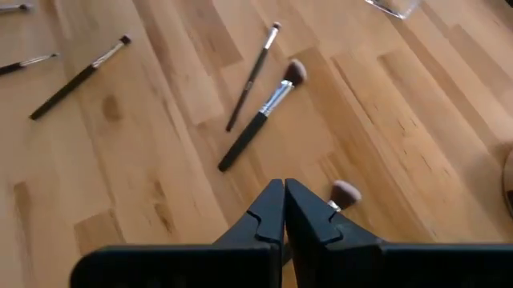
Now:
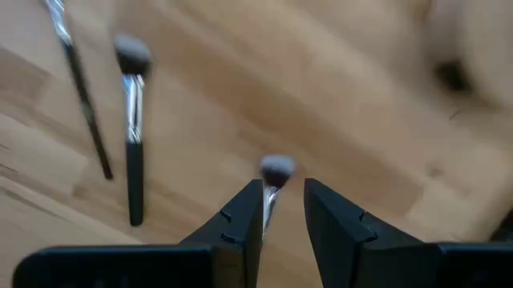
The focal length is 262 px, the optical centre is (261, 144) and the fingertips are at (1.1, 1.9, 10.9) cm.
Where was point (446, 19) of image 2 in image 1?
out of view
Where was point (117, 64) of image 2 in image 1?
[282, 73]
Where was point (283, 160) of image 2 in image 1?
[353, 188]
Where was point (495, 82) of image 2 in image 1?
out of view
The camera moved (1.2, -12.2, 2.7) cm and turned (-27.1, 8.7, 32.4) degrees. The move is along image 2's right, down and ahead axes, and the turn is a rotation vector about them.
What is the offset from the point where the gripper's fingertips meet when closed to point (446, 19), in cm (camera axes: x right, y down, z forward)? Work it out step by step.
Match in image 1: out of view, so can't triangulate
Depth by eye ≈ 18.9 cm
Right of the camera ≈ 13.5 cm
Down from the camera ≈ -9.2 cm
From the fingertips = (right, down, depth) − fingertips = (13.5, -9.2, 18.9) − (1.1, 1.9, 10.9) = (12.4, -11.1, 8.0) cm
Would the fingertips close on that exact spot? no
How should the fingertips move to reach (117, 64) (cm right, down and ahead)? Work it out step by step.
Match in image 1: (282, 73)
Lens distortion: small
Without the rotation = (282, 73) rotated by (27.1, -8.7, -32.4) degrees = (147, -76)
Disparity in y = -76 − 64 = -140 px
Pixels from centre = -76 − 144 = -220 px
Depth = (focal length × move down − pixels from centre × move ahead) / disparity = (262 × (-12.2) − (-220) × 2.7) / (-140) = (-3196.4 − (-594)) / (-140) = -2602.4 / (-140) = 18.6 cm
Right of the camera ≈ -10.4 cm
Down from the camera ≈ -5.8 cm
From the fingertips = (right, down, depth) − fingertips = (-10.4, -5.8, 18.6) − (1.1, 1.9, 10.9) = (-11.5, -7.7, 7.7) cm
Would the fingertips close on that exact spot? no
